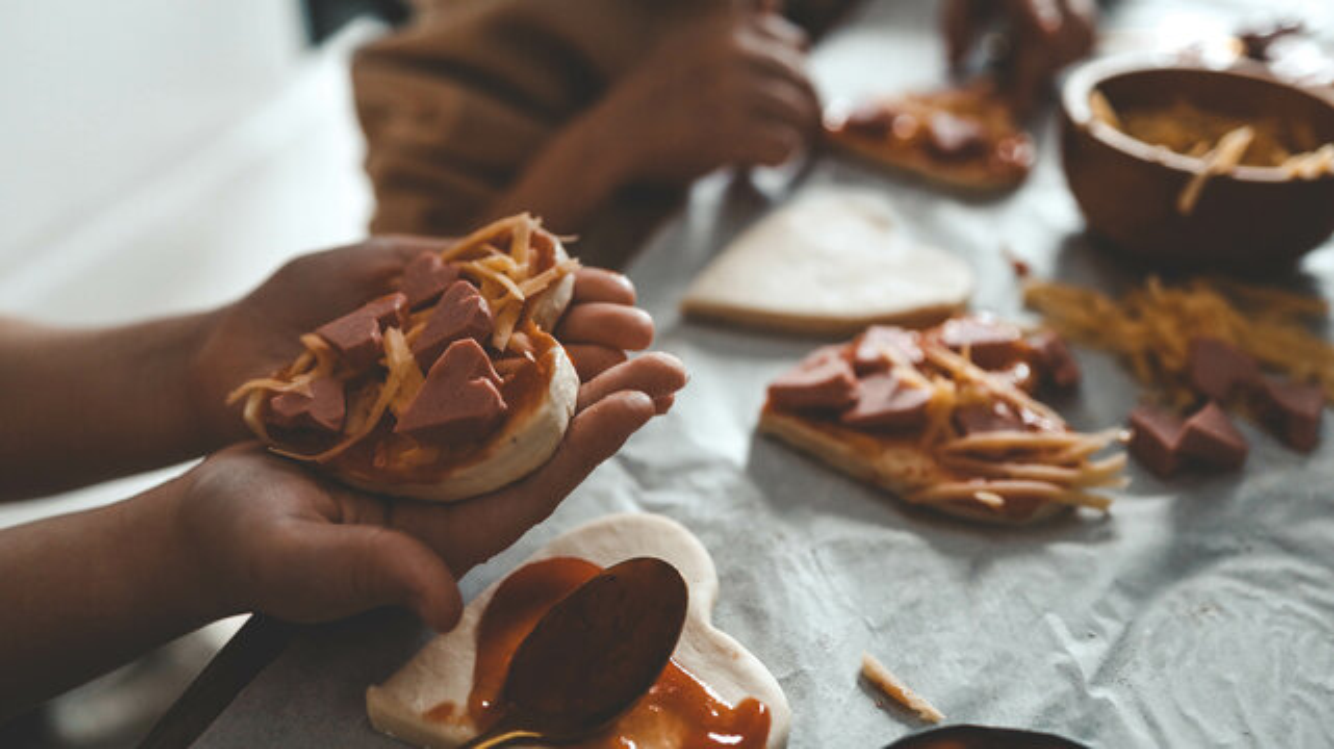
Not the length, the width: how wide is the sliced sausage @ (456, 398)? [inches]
1.0
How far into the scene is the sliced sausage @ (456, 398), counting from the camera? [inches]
13.2
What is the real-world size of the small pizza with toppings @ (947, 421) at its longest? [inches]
4.3
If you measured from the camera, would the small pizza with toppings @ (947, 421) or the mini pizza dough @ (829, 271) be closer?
small pizza with toppings
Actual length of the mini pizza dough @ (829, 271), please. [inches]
3.9
